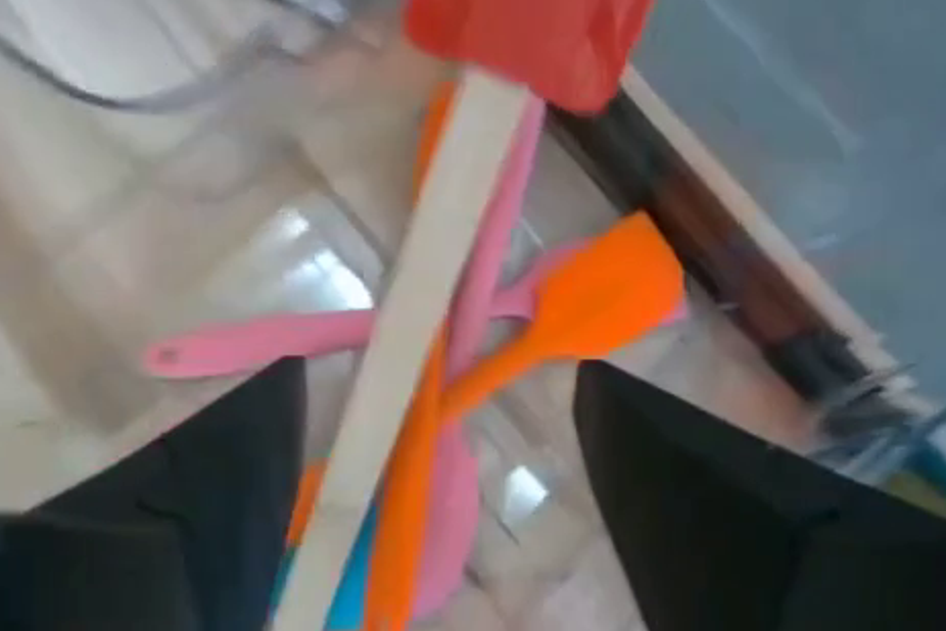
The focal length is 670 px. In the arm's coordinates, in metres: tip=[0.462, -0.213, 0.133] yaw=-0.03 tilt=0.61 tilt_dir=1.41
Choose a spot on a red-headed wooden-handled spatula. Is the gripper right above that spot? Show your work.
Red-headed wooden-handled spatula: pixel (446, 252)
Spot straight below the gripper: (392, 411)
Error right in the picture ~ 0.014 m
Error up in the picture ~ 0.043 m
Picture right, in the arm's axes = (cos(yaw), sin(yaw)) = (cos(-0.03), sin(-0.03)) = (1.000, -0.030)
Picture up, in the arm's axes = (-sin(yaw), cos(yaw)) = (0.030, 1.000)
Move = error right * picture right + error up * picture up = 0.014 * (1.000, -0.030) + 0.043 * (0.030, 1.000) = (0.015, 0.043) m
Target = tip + move = (0.462, -0.213) + (0.015, 0.043) = (0.477, -0.170) m
Distance to move = sqrt(0.015**2 + 0.043**2) = 0.046 m
Lined up (within 0.02 m)? 0.046 >= 0.02, so no
